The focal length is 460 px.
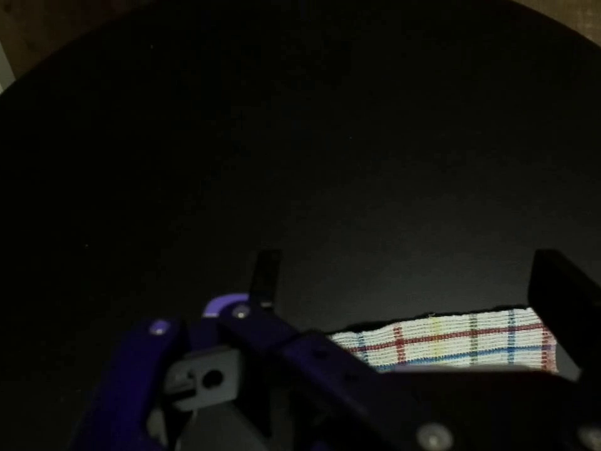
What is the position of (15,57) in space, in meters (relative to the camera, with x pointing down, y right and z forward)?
(-0.436, -0.735, 1.232)

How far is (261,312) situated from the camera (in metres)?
0.118

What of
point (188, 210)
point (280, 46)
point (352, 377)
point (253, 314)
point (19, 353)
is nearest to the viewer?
point (352, 377)

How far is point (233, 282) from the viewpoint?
519 mm

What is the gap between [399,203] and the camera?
1.589 ft

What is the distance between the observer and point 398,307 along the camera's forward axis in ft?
1.706

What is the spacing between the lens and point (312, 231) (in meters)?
0.498

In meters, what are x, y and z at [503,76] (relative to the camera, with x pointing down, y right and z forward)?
(-0.146, 0.200, 0.443)

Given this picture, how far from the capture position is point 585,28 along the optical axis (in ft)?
3.581

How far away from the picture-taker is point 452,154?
1.531ft

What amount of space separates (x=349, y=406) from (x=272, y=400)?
2.7 cm

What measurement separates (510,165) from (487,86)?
0.085 m

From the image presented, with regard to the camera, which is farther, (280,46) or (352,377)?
(280,46)

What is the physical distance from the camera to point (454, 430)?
70mm

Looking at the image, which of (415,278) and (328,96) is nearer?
(328,96)

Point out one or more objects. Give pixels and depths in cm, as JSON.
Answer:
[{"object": "white checked cloth", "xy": [452, 342], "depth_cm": 52.7}]

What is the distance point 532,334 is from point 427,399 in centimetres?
51.3

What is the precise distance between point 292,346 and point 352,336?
45.0 cm
